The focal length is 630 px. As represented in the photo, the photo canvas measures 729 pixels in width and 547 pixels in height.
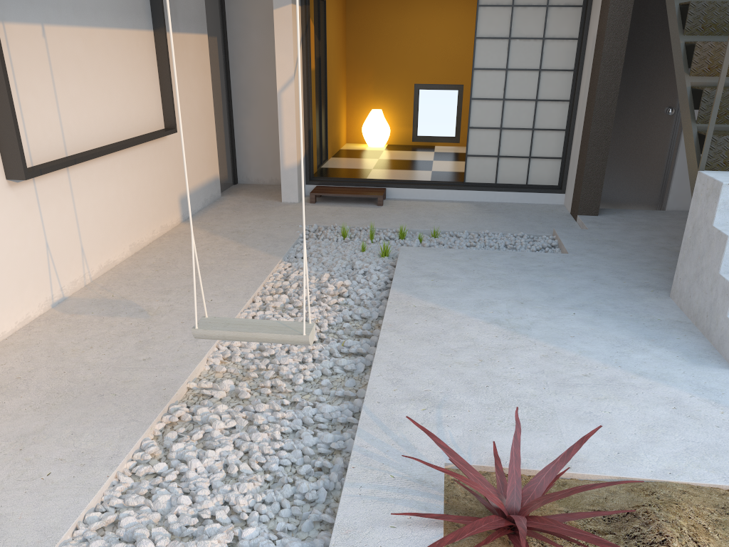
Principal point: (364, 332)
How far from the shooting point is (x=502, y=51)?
18.8 ft

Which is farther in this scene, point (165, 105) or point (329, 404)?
point (165, 105)

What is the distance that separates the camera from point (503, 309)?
11.5 feet

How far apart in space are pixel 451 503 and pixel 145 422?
50.2 inches

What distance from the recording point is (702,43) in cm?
359

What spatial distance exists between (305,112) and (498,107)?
6.03 ft

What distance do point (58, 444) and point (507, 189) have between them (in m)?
4.89

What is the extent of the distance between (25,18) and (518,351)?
3.00 m

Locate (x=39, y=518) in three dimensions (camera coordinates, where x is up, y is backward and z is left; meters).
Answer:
(-0.59, -2.01, 1.04)

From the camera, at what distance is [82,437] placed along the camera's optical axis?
2.43 m

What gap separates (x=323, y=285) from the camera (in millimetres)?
4019

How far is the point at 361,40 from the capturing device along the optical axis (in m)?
8.30

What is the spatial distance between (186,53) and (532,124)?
10.4ft

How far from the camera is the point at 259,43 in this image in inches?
247

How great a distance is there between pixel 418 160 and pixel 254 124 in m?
2.06

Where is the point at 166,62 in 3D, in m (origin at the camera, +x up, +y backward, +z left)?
(2.01, -4.68, 1.47)

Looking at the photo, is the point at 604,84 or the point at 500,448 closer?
the point at 500,448

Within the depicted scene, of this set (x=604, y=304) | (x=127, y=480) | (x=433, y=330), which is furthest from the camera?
(x=604, y=304)

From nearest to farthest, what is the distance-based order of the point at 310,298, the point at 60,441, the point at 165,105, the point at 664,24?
the point at 60,441
the point at 310,298
the point at 165,105
the point at 664,24

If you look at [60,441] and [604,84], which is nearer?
[60,441]

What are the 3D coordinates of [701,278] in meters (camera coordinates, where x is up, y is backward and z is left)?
(0.29, -3.28, -1.76)

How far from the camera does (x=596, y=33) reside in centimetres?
520

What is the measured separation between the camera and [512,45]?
5702 millimetres
